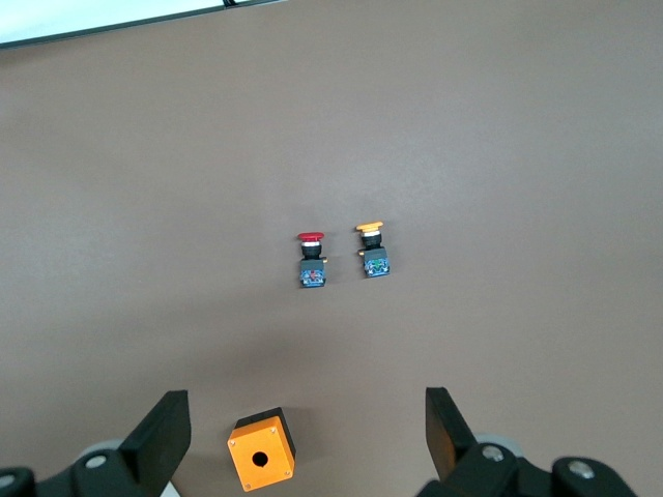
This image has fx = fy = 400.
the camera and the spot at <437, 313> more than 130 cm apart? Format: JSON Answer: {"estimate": false}
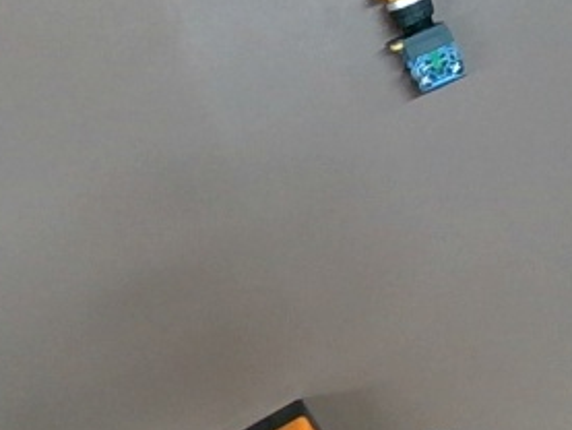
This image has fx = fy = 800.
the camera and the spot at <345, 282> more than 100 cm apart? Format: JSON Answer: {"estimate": false}
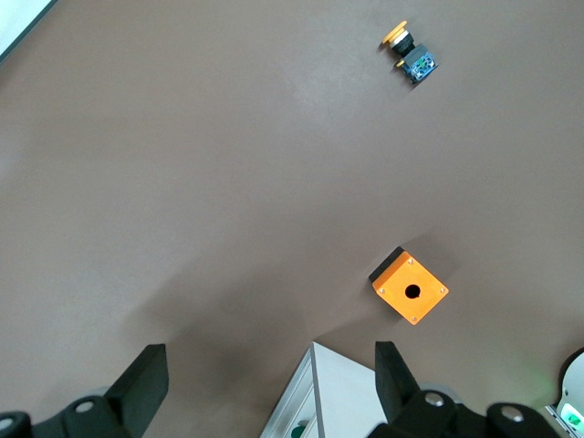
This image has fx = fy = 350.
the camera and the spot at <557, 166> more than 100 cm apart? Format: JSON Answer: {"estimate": false}
